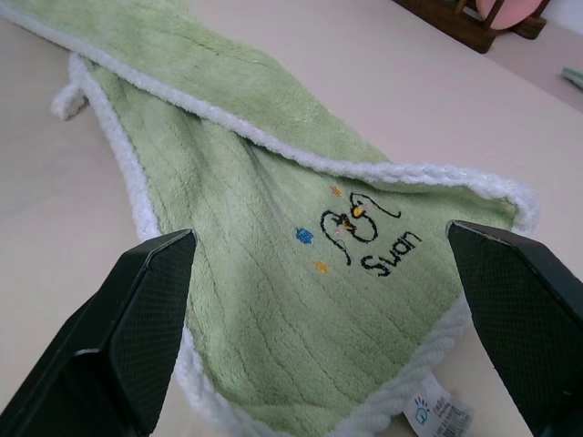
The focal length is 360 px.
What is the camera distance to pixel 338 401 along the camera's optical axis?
13.0 centimetres

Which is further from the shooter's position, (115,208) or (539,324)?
(115,208)

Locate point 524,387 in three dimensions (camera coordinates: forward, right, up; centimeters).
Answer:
(6.9, 4.6, -3.3)

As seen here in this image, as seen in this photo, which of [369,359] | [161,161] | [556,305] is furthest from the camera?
[161,161]

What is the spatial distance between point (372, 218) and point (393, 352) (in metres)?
0.07

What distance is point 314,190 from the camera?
19.6 centimetres

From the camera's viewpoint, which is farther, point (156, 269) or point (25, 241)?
point (25, 241)

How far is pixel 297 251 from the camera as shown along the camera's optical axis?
0.17 metres

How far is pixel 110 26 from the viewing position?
273mm

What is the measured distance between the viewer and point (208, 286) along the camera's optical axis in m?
0.15

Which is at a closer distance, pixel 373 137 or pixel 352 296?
pixel 352 296

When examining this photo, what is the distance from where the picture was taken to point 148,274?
70mm

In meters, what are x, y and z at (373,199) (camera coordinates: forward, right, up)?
(0.197, 0.048, 0.010)

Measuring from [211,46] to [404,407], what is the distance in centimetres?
26.9

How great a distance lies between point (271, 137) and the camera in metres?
0.21

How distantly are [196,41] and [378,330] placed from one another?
25.2 cm

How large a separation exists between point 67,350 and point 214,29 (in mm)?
304

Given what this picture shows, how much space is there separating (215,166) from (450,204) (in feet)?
0.43

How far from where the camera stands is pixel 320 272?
0.16 m

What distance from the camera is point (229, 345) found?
0.14 metres

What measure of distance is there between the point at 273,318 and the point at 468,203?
0.13m

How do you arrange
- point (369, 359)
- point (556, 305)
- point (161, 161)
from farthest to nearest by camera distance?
point (161, 161) → point (369, 359) → point (556, 305)

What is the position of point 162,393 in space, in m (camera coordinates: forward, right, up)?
(0.074, -0.026, -0.037)
